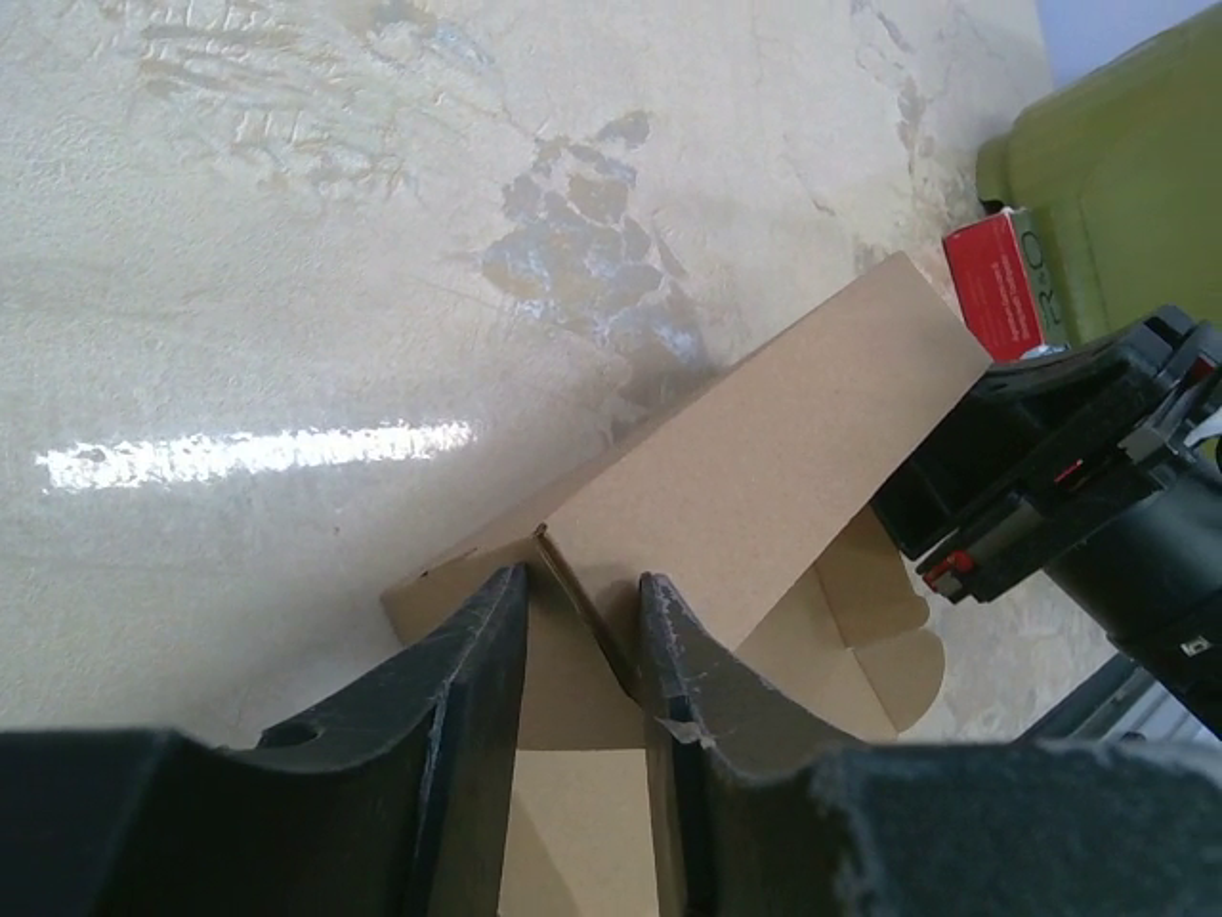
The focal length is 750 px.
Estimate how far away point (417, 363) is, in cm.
22.6
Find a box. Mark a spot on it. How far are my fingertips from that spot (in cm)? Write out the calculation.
Where the fingertips would meet: at (582, 588), depth ≈ 14.8 cm
Box: at (999, 266), depth ≈ 44.7 cm
Ahead = object depth - fingertip depth = 44.7 - 14.8 = 29.9 cm
Right of the fingertips ≈ 23.6 cm
Down from the fingertips ≈ -14.4 cm
Distance = sqrt(ahead^2 + right^2 + down^2) = sqrt(29.9^2 + 23.6^2 + (-14.4)^2) = 40.7 cm
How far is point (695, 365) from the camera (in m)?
0.305
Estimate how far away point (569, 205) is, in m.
0.274
